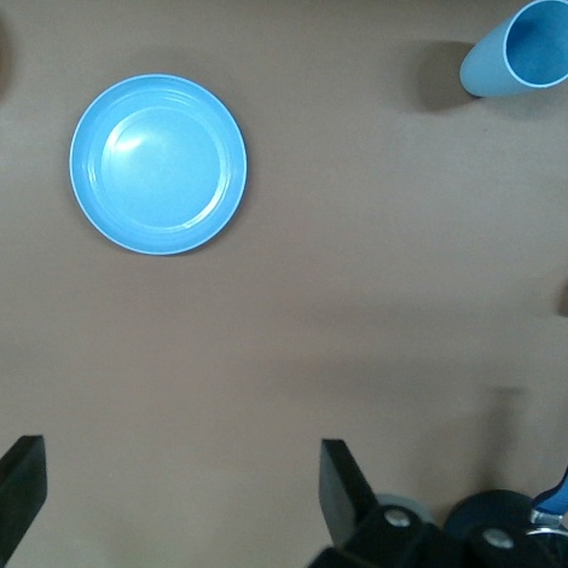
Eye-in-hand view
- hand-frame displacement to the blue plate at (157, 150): 5.5 cm to the left, 16.4 cm up, 39.7 cm forward
